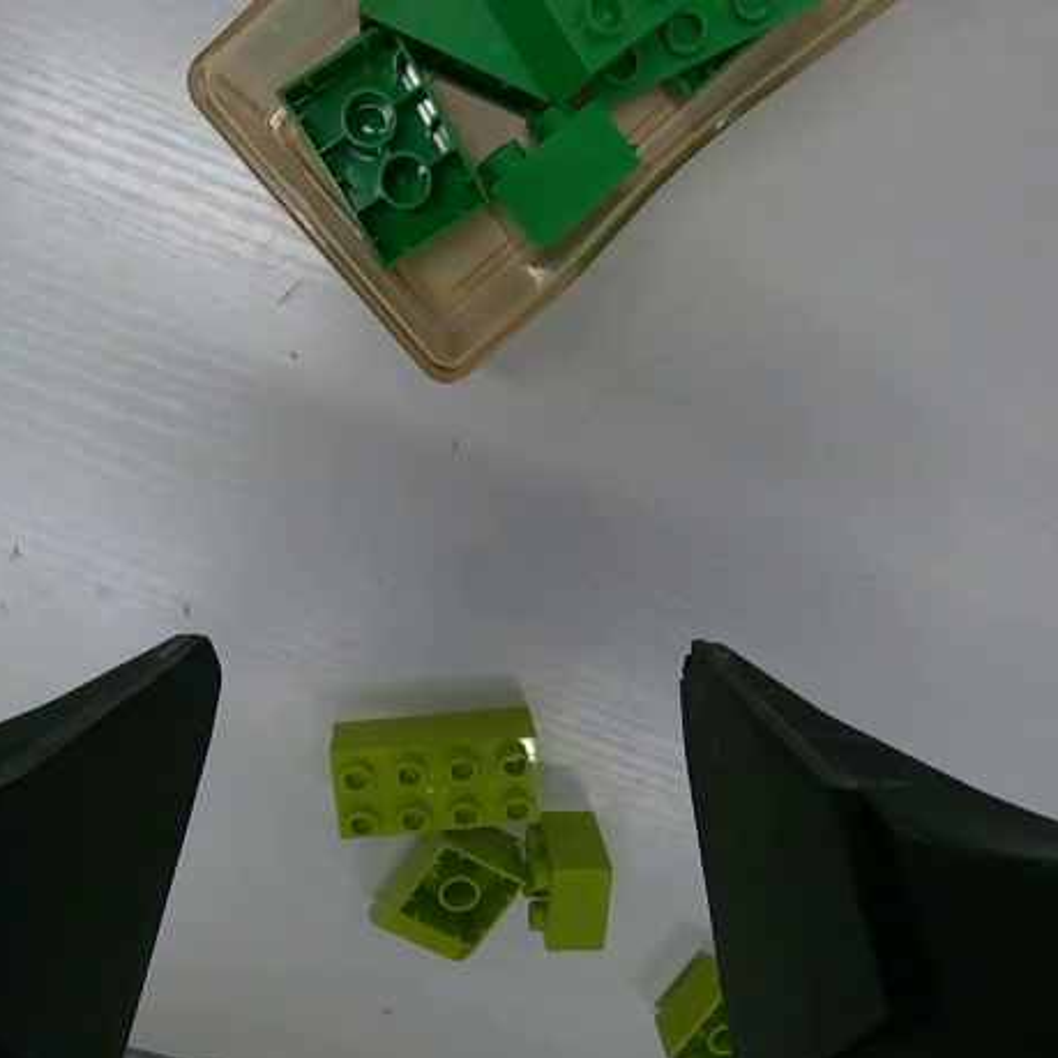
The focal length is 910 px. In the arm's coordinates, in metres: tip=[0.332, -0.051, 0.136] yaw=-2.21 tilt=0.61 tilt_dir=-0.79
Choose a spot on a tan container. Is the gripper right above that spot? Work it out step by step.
Tan container: at (478, 286)
Spot straight below the gripper: (408, 499)
Offset right in the image ≈ 0.019 m
Offset up in the image ≈ 0.060 m
Image right, in the arm's axes = (cos(yaw), sin(yaw)) = (cos(-2.21), sin(-2.21)) = (-0.597, -0.803)
Image up, in the arm's axes = (-sin(yaw), cos(yaw)) = (0.803, -0.597)
Move = offset right × image right + offset up × image up = 0.019 × (-0.597, -0.803) + 0.060 × (0.803, -0.597) = (0.037, -0.051) m
Goal = tip + move = (0.332, -0.051) + (0.037, -0.051) = (0.369, -0.102) m
Length of the move = √(0.037² + (-0.051)²) = 0.063 m
Lined up (within 0.02 m)? 0.063 ≥ 0.02, so no
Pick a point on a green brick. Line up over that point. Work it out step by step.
Green brick: at (420, 773)
Spot straight below the gripper: (408, 499)
Offset right in the image ≈ 0.002 m
Offset up in the image ≈ -0.080 m
Image right, in the arm's axes = (cos(yaw), sin(yaw)) = (cos(-2.21), sin(-2.21)) = (-0.597, -0.803)
Image up, in the arm's axes = (-sin(yaw), cos(yaw)) = (0.803, -0.597)
Move = offset right × image right + offset up × image up = 0.002 × (-0.597, -0.803) + (-0.080) × (0.803, -0.597) = (-0.065, 0.046) m
Goal = tip + move = (0.332, -0.051) + (-0.065, 0.046) = (0.267, -0.005) m
Length of the move = √((-0.065)² + 0.046²) = 0.080 m
Lined up before the move (within 0.02 m)? 0.080 ≥ 0.02, so no
